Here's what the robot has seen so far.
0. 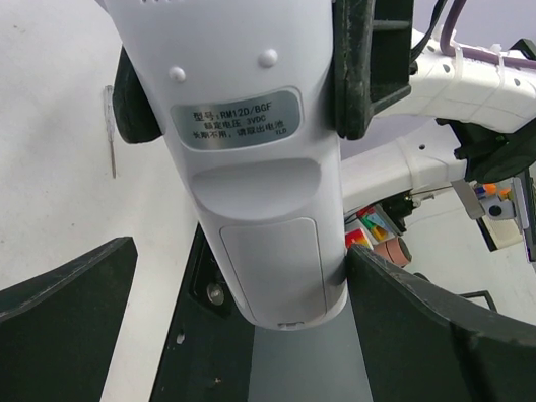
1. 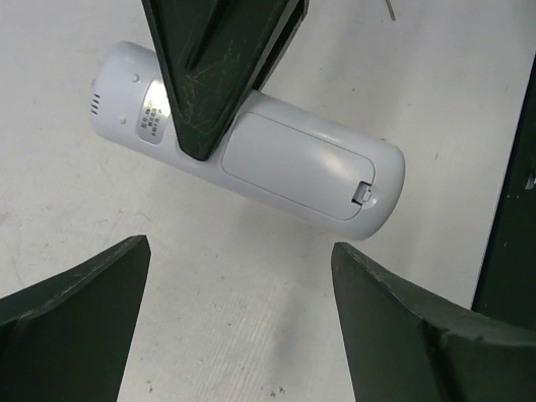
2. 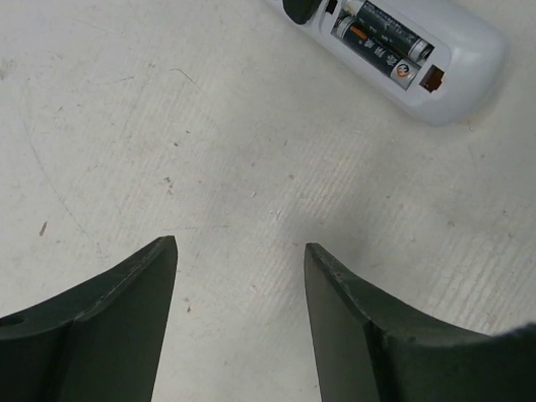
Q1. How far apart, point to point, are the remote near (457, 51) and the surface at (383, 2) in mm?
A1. about 35 millimeters

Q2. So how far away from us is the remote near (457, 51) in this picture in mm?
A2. about 153 millimeters

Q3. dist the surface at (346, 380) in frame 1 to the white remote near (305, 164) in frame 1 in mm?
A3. about 218 millimeters

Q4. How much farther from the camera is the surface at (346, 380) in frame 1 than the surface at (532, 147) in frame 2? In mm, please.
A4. 108 millimeters

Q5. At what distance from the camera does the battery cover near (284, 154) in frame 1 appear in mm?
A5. about 160 millimeters

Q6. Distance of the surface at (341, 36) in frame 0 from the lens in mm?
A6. about 88 millimeters

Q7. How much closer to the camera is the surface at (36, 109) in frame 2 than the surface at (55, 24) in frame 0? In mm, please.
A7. 216 millimeters

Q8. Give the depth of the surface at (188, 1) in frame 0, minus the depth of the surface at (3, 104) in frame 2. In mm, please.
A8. -229 millimeters

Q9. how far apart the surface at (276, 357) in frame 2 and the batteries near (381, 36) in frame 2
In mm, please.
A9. about 181 millimeters

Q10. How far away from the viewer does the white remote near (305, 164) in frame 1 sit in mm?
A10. about 160 millimeters

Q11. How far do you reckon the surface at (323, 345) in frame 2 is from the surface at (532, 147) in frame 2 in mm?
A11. about 158 millimeters

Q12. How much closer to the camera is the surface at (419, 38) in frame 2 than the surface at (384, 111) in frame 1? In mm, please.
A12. 222 millimeters

